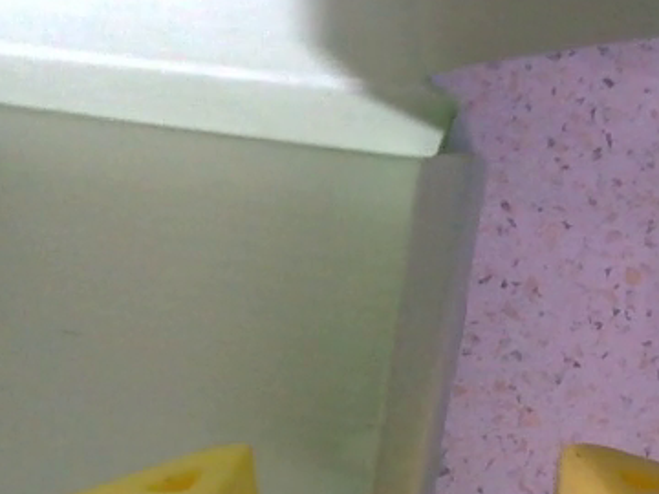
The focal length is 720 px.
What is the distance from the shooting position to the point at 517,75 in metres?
0.158

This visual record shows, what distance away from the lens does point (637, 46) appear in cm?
15.8

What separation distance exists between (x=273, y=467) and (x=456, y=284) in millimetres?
55

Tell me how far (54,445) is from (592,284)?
123 millimetres

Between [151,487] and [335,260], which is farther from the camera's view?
[335,260]

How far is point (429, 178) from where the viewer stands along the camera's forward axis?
0.151m

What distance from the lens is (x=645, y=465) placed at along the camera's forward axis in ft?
0.263

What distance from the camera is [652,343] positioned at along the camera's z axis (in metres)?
0.162

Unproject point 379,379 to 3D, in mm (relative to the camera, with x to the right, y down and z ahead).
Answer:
(11, 28, 152)

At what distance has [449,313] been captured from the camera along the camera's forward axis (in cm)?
15.3

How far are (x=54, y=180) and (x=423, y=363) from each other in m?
0.088

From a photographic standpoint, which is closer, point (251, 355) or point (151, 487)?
point (151, 487)

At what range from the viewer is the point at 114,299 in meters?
0.157

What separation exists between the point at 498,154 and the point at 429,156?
18mm

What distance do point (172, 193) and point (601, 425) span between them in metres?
0.110

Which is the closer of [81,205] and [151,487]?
[151,487]

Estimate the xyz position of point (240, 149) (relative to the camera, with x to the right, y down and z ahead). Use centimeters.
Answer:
(-1.8, -2.1, 15.3)

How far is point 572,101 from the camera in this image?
0.159 m

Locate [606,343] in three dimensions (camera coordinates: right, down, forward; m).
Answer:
(0.064, 0.022, 0.162)

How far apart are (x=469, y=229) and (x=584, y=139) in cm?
3.4

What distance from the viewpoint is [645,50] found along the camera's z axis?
158 millimetres
